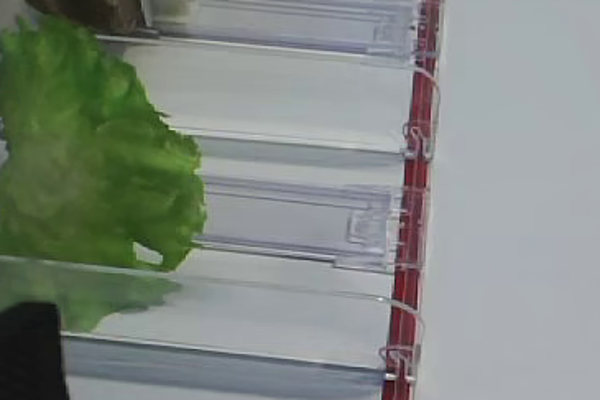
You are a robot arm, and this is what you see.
If a sideways scanning beam hits the lettuce near (89, 167) after the red strip near (401, 359), is it travelling toward the right or left?
A) right B) left
B) left
Which direction, right or left as seen in the image, should the red strip near (401, 359) be nudged to get it farther from the lettuce near (89, 167)?
A) left B) right
B) right
